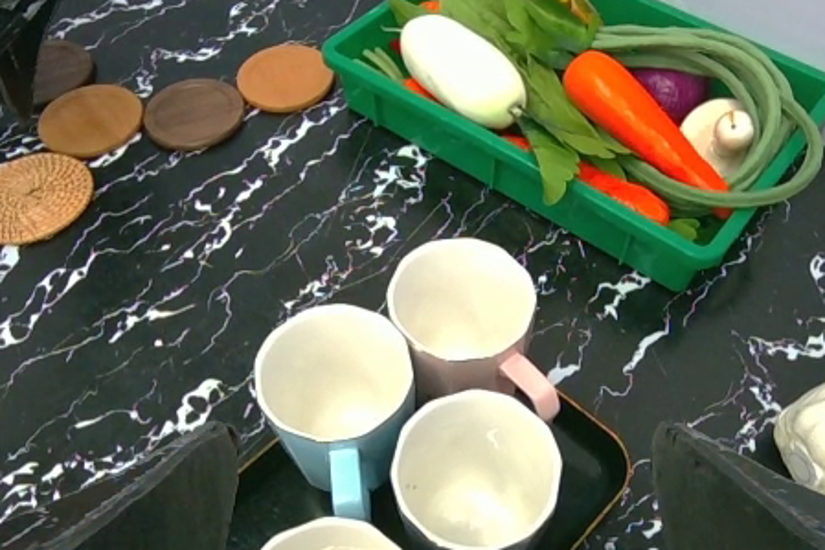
For a person standing where the camera is and facing the same way, which hand, left or right, is farther from the woven coaster at 41,192? Right
Which direction, right or left, would a camera pan that heads away from the woven coaster at 41,192? Right
To move the view from the light blue cup at 331,372 over to the pink cup at 462,302, should the frame pan left or right? Right
